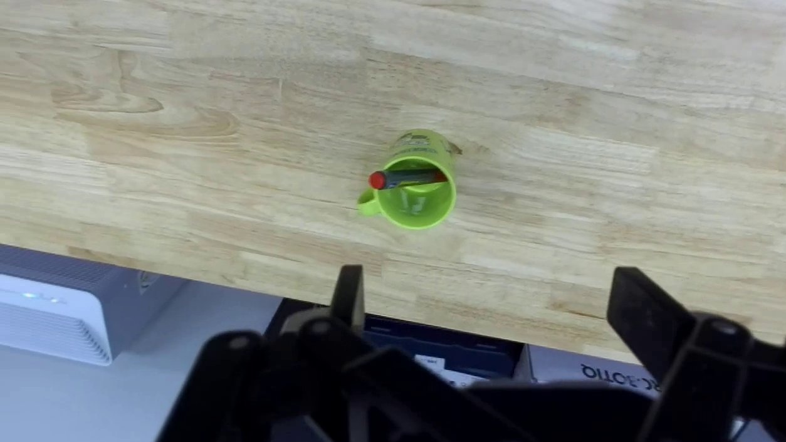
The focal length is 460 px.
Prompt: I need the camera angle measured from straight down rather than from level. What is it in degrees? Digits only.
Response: 29

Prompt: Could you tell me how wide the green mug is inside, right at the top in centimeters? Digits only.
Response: 7.9

